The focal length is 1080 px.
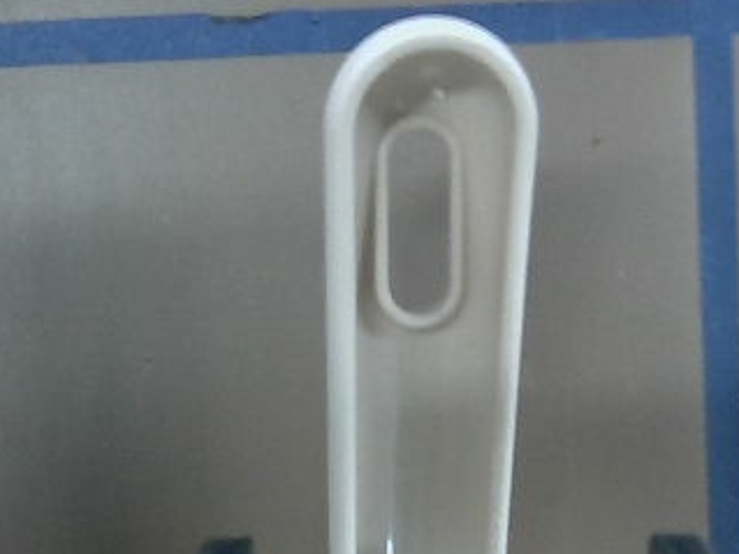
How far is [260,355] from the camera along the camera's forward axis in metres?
0.253

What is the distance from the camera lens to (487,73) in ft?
0.730

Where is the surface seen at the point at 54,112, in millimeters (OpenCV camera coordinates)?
(-72, -37, 248)

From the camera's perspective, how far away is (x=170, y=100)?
25.0 centimetres

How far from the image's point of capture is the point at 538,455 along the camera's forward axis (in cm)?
25.9

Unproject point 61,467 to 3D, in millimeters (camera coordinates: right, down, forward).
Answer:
(-72, 44, 251)

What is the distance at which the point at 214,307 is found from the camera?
0.252 metres

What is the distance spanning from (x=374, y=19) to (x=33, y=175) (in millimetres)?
86

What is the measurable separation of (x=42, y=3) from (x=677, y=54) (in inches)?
5.82

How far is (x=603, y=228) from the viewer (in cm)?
25.8

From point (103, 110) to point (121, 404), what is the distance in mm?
68

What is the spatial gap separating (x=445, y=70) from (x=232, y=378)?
88 millimetres

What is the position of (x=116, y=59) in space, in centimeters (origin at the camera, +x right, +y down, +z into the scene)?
(-5.8, -5.0, 24.9)

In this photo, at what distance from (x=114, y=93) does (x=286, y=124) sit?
0.040 meters

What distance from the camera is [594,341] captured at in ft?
0.850

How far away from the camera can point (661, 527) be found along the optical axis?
26.2cm

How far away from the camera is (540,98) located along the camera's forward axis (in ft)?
0.841

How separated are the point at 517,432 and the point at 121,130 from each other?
117mm
